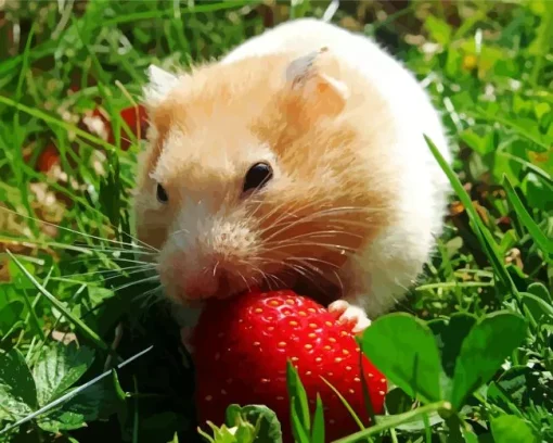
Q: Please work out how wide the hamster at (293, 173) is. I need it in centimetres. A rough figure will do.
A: 7 cm
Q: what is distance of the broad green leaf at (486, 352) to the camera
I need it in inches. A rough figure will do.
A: 9 in
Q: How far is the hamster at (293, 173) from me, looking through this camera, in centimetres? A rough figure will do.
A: 27 cm
